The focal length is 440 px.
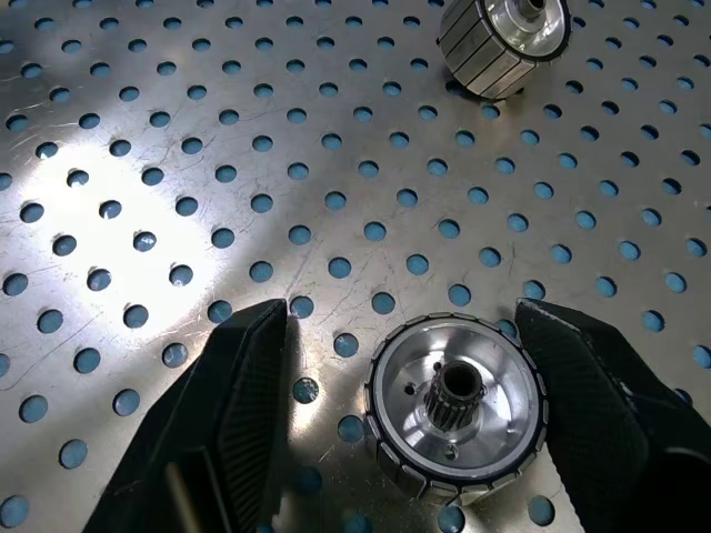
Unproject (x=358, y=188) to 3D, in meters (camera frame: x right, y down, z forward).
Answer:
(0.003, -0.022, 0.124)

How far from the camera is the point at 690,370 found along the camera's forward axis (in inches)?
4.33

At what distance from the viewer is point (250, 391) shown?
0.243 feet

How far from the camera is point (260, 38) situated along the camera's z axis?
14.4 centimetres

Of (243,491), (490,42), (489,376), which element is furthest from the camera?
(490,42)

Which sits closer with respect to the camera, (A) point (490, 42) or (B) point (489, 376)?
(B) point (489, 376)

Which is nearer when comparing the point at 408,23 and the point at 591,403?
the point at 591,403

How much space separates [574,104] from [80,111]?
0.154 metres

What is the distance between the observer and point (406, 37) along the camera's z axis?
0.147 meters

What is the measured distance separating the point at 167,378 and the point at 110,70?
99mm

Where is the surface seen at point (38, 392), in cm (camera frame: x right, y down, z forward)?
(-6.9, 2.8, 9.7)

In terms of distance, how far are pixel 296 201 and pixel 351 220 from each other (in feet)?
0.053

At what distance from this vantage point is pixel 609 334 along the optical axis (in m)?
0.079

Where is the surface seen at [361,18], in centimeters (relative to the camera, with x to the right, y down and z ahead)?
(0.5, -8.6, 14.9)

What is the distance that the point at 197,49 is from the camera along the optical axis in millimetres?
143

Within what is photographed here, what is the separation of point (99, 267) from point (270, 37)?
0.091m

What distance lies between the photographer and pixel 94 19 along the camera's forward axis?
0.143 metres

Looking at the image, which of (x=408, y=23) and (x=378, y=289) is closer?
(x=378, y=289)

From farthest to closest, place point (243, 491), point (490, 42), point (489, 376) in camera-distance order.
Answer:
point (490, 42), point (489, 376), point (243, 491)

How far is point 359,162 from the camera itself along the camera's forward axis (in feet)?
0.418

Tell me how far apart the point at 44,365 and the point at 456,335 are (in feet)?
0.305

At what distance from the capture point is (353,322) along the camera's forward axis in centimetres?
10.9

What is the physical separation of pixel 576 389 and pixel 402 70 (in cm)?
10.9
